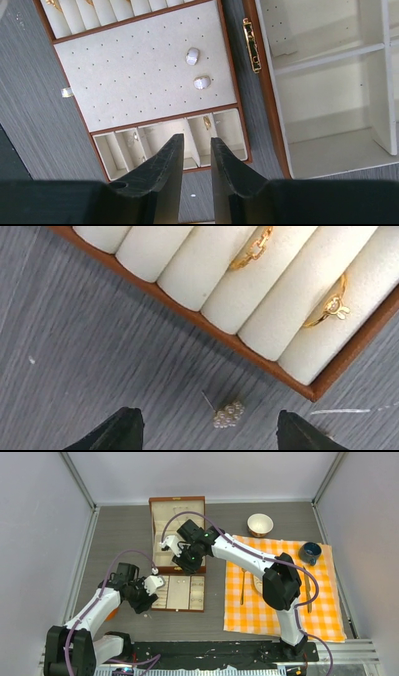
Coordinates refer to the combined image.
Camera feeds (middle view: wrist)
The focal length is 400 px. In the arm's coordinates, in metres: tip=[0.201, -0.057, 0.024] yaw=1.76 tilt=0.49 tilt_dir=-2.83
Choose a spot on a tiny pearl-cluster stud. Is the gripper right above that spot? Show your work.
Tiny pearl-cluster stud: at (229, 414)
Going straight down, the gripper lands at: (211, 398)
Offset right in the image ≈ 0.008 m
Offset up in the image ≈ -0.002 m
Image right, in the arm's axes = (cos(yaw), sin(yaw)) = (cos(1.76), sin(1.76)) = (-0.188, 0.982)
Image up, in the arm's axes = (-sin(yaw), cos(yaw)) = (-0.982, -0.188)
Move = offset right * image right + offset up * image up = 0.008 * (-0.188, 0.982) + (-0.002) * (-0.982, -0.188) = (0.000, 0.008) m
Goal = tip + move = (0.201, -0.057) + (0.000, 0.008) = (0.201, -0.049) m
Distance to move = sqrt(0.000^2 + 0.008^2) = 0.008 m
Lined up (within 0.02 m)? 0.008 < 0.02, so yes
